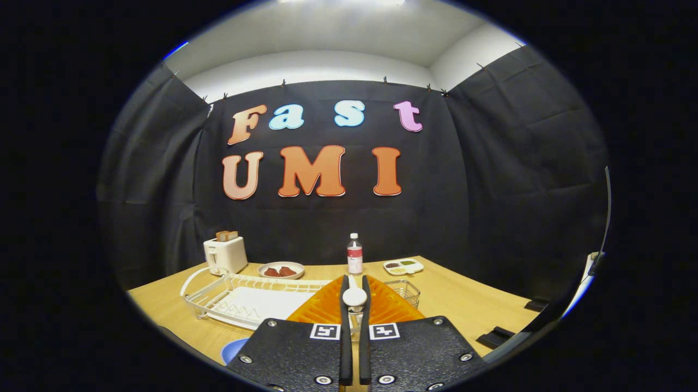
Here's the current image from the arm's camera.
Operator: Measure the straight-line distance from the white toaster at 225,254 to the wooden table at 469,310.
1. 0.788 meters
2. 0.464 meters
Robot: 1
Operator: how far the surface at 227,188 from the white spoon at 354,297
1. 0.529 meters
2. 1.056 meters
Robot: 2
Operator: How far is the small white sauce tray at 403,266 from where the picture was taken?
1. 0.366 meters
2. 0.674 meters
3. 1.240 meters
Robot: 2
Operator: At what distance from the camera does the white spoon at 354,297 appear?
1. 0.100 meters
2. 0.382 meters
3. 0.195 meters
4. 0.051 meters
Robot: 1
